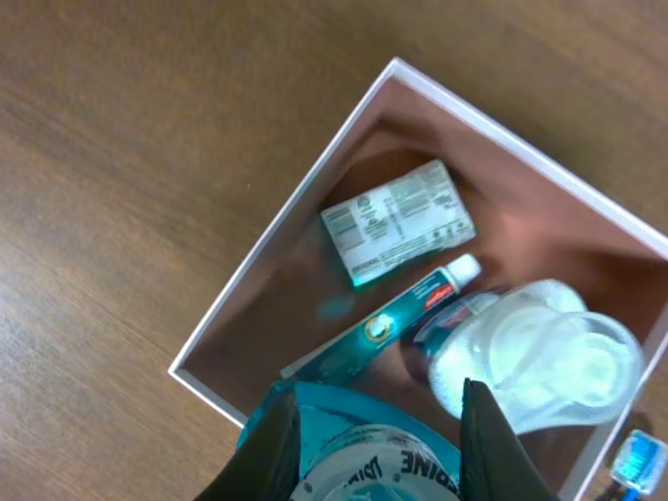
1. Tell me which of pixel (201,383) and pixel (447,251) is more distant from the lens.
pixel (447,251)
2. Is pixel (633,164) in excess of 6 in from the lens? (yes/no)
yes
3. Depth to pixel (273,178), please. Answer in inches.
12.5
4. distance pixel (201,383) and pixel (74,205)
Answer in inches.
6.9
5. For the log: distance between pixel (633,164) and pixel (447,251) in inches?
6.2
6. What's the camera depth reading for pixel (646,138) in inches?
12.7
